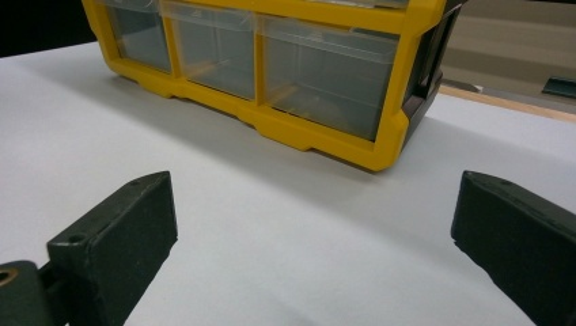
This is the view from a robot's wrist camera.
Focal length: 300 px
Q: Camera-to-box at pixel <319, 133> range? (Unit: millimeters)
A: It's about 245 millimetres away.
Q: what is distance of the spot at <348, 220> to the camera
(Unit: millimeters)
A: Around 197 millimetres.
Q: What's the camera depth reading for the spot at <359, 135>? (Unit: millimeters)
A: 240 millimetres from the camera.
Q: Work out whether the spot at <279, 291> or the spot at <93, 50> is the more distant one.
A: The spot at <93, 50> is deeper.
